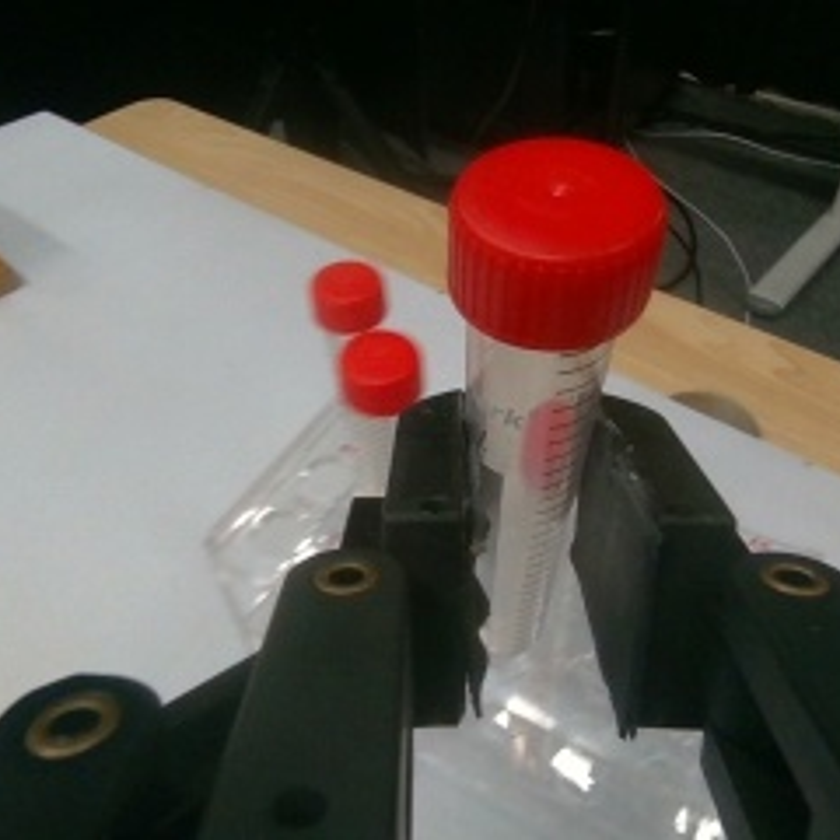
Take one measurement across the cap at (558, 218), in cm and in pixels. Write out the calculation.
Physical size ≈ 1.8 cm
Edges: (558, 138), (558, 348)
Size in the image = 348 - 138 = 210 px
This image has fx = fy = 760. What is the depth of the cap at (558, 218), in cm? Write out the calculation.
Distance from the camera = focal length · physical size / size in the image = 760 · 1.8 / 210 = 6.5 cm
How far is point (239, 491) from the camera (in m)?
0.32
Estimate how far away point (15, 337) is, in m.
0.40
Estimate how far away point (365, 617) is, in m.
0.06
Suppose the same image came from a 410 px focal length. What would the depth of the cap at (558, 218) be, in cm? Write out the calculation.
Distance from the camera = focal length · physical size / size in the image = 410 · 1.8 / 210 = 3.5 cm
